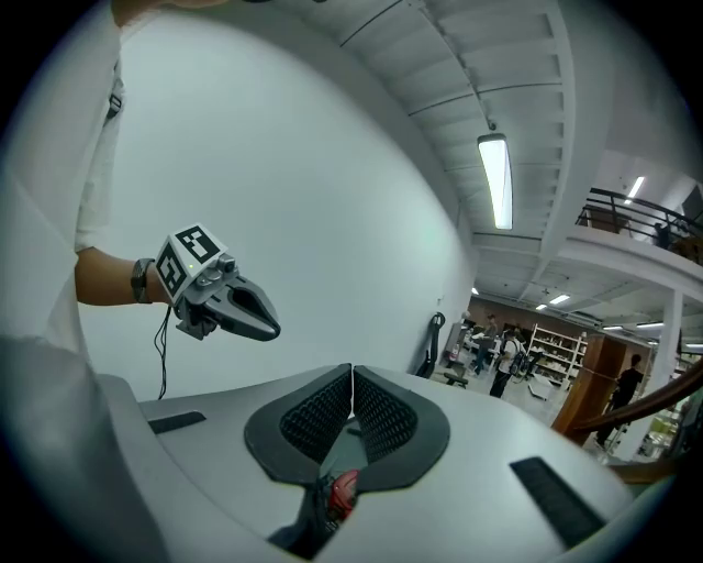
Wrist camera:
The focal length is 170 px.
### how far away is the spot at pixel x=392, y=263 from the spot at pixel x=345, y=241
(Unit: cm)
roughly 41.9 centimeters

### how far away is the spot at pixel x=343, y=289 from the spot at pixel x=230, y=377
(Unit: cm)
roughly 68.8 centimeters

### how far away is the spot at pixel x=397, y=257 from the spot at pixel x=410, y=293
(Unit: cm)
roughly 37.2 centimeters

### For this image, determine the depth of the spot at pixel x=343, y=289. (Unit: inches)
roughly 34.5 inches

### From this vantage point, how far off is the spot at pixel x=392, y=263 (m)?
roughly 1.096 meters

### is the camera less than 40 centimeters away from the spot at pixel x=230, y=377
no

